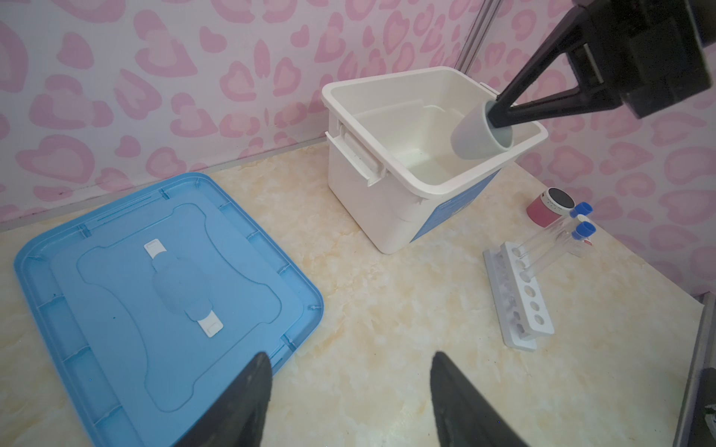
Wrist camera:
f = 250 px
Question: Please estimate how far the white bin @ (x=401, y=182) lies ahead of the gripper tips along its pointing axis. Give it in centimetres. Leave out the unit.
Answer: 21.0

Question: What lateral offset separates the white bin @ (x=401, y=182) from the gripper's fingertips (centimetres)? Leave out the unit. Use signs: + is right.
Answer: +6.3

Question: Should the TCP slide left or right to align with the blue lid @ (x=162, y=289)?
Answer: left

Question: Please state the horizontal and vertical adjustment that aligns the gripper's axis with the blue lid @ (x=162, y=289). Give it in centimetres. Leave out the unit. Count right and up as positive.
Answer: [-23.6, -12.9]

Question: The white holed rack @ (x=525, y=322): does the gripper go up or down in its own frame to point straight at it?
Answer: down

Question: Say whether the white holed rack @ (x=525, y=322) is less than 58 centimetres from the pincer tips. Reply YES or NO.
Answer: YES

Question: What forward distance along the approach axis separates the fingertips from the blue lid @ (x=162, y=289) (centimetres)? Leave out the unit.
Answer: 19.4

